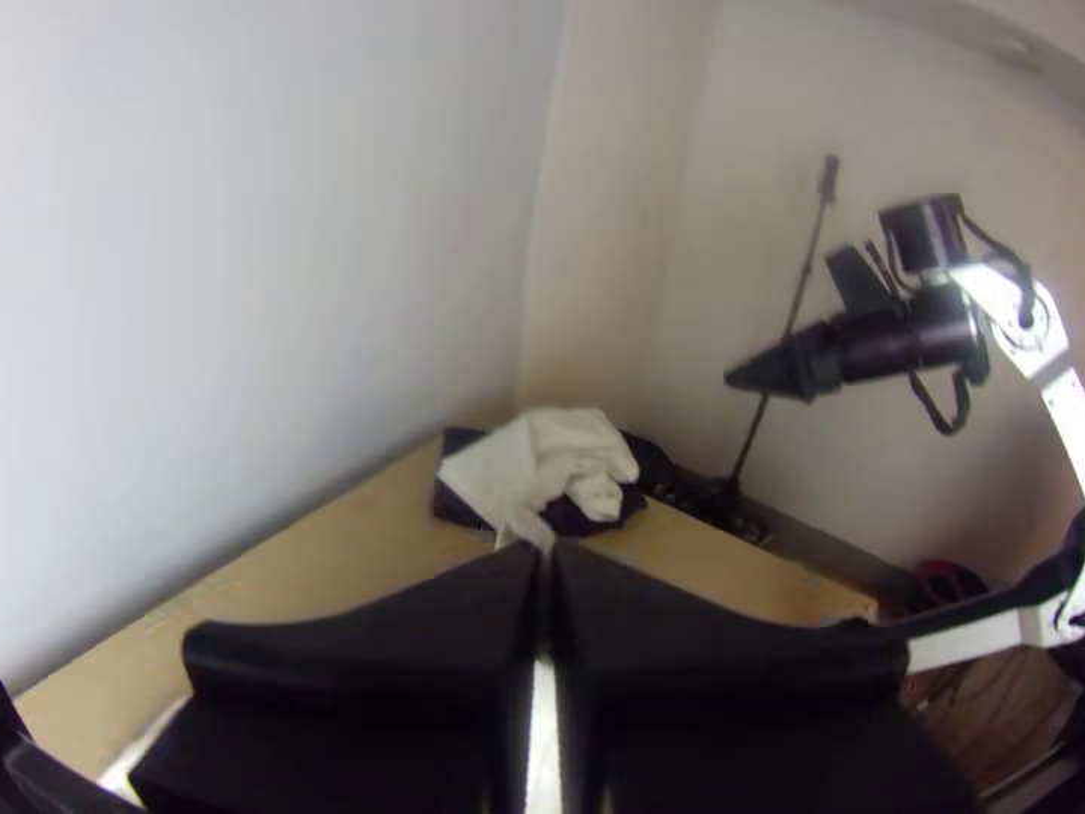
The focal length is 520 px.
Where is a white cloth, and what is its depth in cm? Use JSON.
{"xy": [556, 452], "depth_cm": 72.6}
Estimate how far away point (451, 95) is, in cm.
72.1
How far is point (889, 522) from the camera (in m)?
1.79
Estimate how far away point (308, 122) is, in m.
0.54
